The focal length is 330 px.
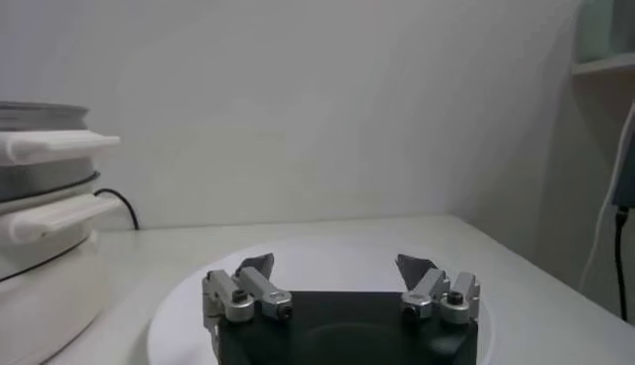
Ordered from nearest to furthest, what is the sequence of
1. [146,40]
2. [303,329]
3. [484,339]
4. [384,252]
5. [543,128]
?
[303,329] → [484,339] → [384,252] → [146,40] → [543,128]

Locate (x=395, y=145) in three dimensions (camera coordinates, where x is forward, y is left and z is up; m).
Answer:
(0.629, -0.142, 0.078)

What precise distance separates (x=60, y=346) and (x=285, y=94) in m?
0.467

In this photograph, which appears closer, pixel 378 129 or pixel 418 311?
pixel 418 311

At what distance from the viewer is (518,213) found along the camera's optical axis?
67.6cm

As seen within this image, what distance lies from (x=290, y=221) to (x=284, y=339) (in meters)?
0.518

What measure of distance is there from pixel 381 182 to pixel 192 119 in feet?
1.220

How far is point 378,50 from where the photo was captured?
591 mm

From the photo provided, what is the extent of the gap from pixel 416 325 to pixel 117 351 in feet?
0.925

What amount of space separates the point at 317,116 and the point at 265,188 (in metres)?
0.168

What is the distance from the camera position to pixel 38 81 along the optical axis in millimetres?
574

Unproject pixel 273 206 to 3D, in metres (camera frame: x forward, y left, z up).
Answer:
(0.639, 0.093, -0.040)

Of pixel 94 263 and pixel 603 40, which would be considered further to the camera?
pixel 603 40

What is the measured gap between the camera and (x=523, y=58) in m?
0.610

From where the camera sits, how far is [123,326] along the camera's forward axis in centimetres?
32.6

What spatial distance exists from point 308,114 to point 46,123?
1.319 feet

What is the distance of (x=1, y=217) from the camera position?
0.238 meters

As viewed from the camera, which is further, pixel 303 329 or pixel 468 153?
pixel 468 153

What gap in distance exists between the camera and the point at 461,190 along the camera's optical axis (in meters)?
0.657

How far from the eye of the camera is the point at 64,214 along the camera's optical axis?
0.849ft

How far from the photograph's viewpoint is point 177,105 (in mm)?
593

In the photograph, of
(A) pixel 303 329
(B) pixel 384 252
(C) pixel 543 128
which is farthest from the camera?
(C) pixel 543 128

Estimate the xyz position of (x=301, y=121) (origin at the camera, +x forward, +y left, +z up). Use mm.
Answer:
(609, 37, 120)
